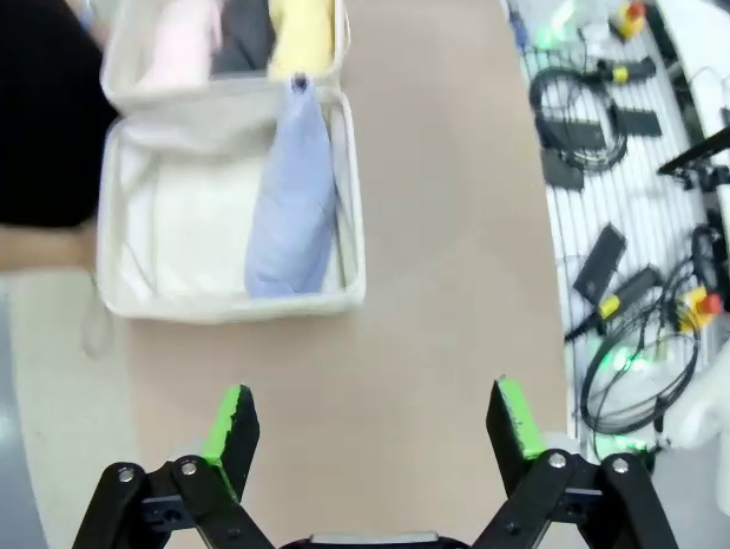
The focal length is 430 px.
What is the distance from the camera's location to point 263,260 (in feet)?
1.454

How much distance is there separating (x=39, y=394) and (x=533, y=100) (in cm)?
178.8

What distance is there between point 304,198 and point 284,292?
0.107m

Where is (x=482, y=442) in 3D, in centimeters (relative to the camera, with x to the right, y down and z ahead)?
(15.5, 22.0, 51.8)

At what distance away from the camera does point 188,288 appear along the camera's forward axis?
509mm

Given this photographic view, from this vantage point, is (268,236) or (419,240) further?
(419,240)

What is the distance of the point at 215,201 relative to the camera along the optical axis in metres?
0.522

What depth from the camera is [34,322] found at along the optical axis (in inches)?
49.23

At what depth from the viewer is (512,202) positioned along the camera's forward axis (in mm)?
559

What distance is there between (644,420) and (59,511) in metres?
1.867

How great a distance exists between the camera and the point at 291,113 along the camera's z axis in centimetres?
35.4

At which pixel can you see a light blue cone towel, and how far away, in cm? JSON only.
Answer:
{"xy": [290, 197], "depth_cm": 40.9}

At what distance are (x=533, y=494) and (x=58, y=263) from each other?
635 millimetres

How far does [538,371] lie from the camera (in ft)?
1.757

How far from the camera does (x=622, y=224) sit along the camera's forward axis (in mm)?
727

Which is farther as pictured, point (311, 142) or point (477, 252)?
point (477, 252)

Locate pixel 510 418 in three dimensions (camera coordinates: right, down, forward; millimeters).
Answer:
(43, 42, 116)

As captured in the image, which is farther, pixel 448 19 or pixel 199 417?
pixel 448 19
